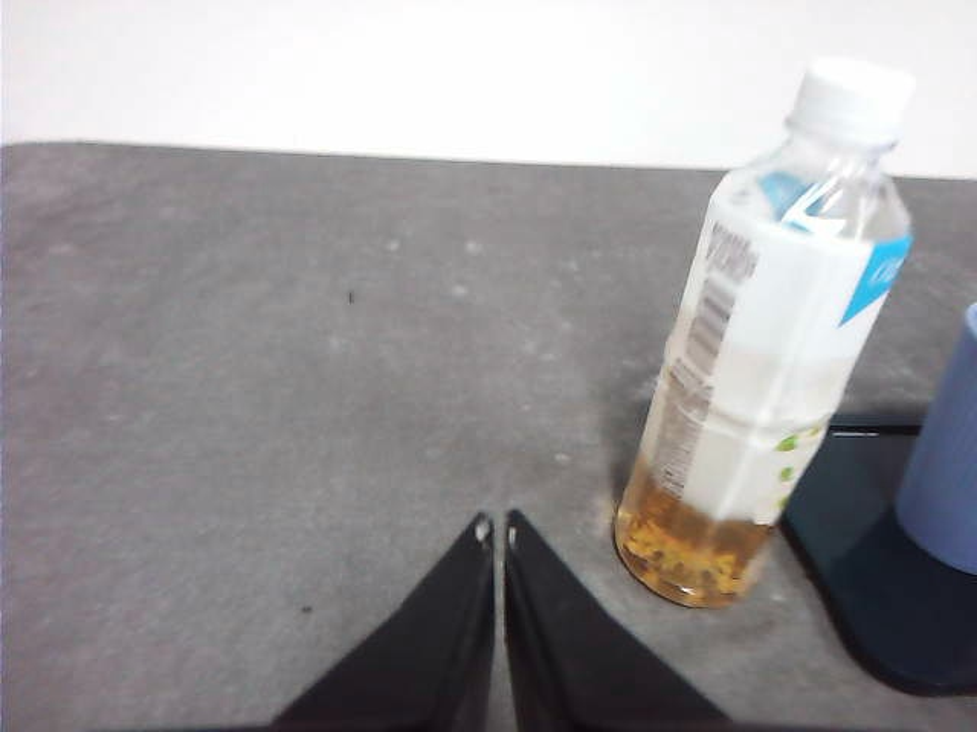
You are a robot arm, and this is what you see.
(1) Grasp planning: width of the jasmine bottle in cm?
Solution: ~6.0 cm
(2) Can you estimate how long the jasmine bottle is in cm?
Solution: ~21.1 cm
